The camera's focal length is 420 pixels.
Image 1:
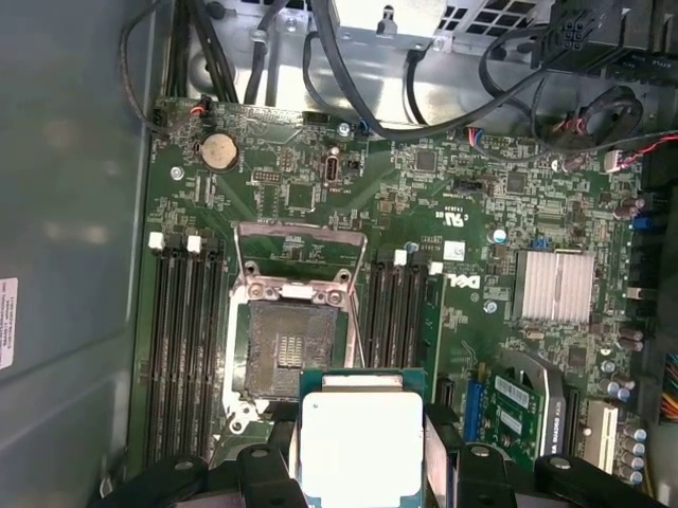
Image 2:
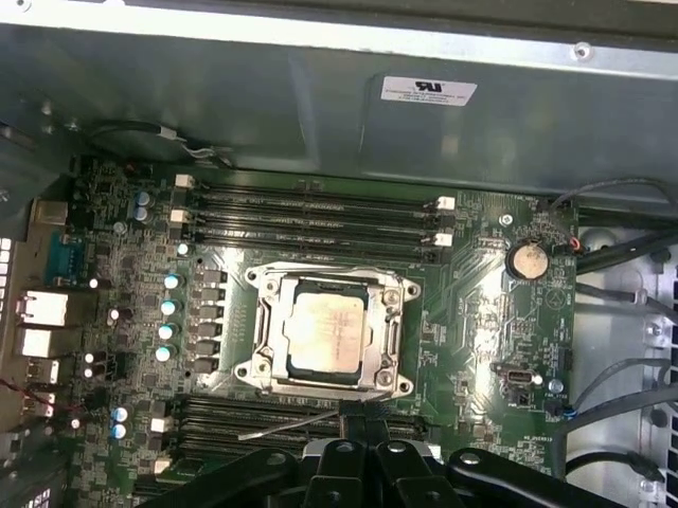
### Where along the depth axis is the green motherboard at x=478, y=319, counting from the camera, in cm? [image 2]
Roughly 24.7 cm from the viewpoint.

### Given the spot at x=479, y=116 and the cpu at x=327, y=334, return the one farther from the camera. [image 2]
My answer is the cpu at x=327, y=334.

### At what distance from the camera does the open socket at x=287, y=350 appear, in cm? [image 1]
It's about 25.0 cm away.

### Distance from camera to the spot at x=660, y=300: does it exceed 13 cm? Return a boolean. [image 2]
True

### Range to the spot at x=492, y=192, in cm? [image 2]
25.5 cm from the camera.

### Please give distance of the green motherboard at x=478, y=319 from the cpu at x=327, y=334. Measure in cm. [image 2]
Straight line: 8.9 cm.

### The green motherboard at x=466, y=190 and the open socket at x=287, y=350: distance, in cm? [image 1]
It's about 14.5 cm.

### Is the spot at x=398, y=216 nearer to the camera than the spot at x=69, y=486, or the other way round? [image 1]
The spot at x=69, y=486 is closer.

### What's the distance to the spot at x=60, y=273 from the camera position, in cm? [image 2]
Around 24.1 cm.

